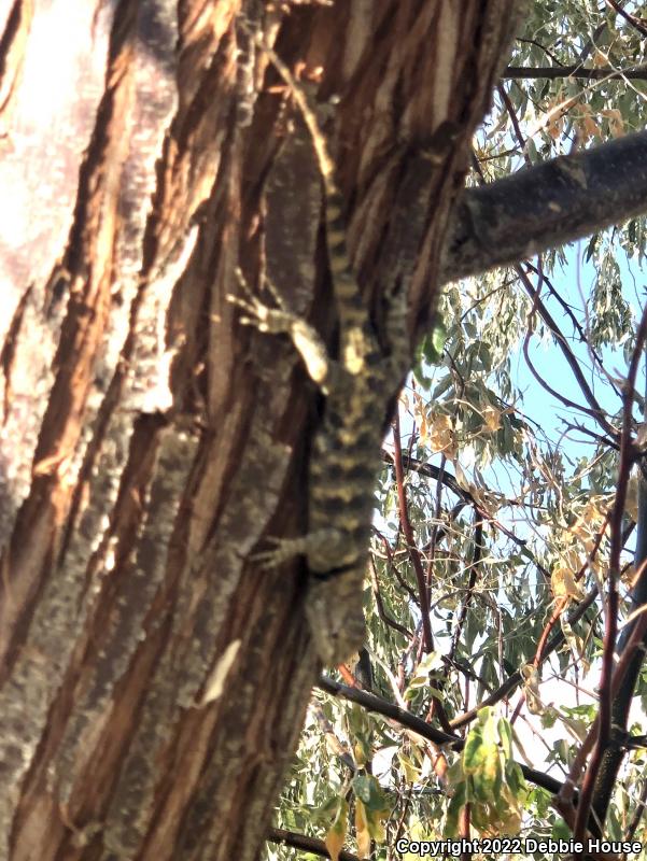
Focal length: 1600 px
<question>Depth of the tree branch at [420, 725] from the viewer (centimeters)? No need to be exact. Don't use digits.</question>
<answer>One hundred five centimetres.</answer>
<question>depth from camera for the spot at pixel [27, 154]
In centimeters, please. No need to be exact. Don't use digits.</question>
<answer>Fifty-six centimetres.</answer>
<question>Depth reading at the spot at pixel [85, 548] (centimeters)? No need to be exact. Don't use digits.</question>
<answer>Fifty-five centimetres.</answer>
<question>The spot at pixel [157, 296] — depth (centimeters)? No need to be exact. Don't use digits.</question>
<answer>Fifty-six centimetres.</answer>
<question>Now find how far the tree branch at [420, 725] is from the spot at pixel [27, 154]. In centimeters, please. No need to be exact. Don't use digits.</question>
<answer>Fifty-nine centimetres.</answer>
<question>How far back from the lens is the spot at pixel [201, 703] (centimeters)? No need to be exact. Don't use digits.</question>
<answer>Fifty-seven centimetres.</answer>
